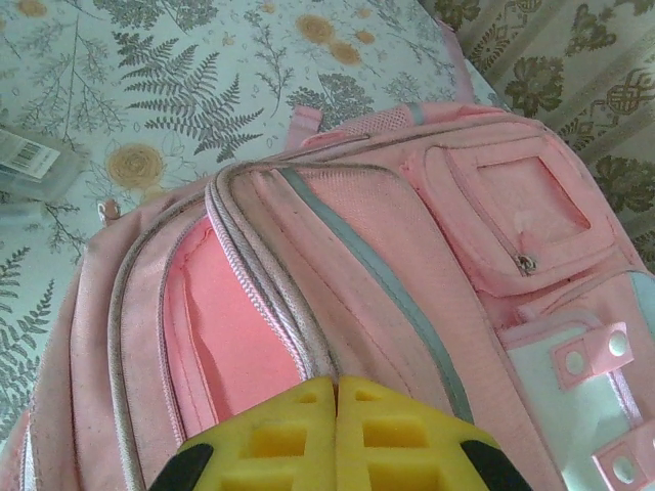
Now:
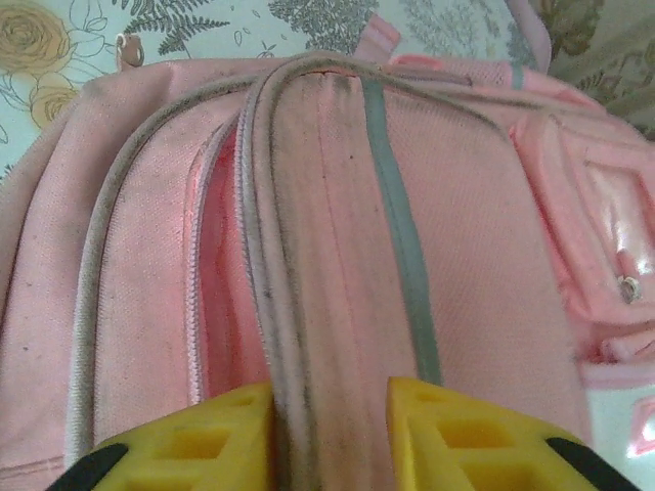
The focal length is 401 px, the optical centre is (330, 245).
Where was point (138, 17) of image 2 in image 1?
[203, 141]
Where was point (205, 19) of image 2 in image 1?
[246, 135]
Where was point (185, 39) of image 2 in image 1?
[234, 150]
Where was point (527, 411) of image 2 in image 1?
[477, 377]
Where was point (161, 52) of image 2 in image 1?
[218, 161]
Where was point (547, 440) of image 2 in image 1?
on the gripper
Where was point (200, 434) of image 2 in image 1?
on the gripper
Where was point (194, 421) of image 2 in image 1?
on the gripper
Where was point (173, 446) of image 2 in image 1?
on the gripper
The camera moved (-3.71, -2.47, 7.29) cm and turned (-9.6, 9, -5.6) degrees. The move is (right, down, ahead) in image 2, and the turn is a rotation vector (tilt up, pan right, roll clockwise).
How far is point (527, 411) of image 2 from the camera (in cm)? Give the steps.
Match in image 1: (477, 377)
Lens distortion: small
Corrected for the turn = (477, 377) rotated by (9.6, -9, 5.6) degrees = (395, 312)
Shift in x = 395 − 527 = -132 px
Pixels from centre = 395 − 330 = 65 px
Depth = (focal length × move right − pixels from centre × move ahead) ÷ shift = (401 × (-3.71) − 65 × 7.29) ÷ (-132) = (-1487.71 − 473.85) ÷ (-132) = -1961.56 ÷ (-132) = 14.9 cm
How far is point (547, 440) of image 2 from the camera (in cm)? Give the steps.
Match in image 1: it moves with the camera, so can't triangulate
Estimated depth ≈ 6.3 cm
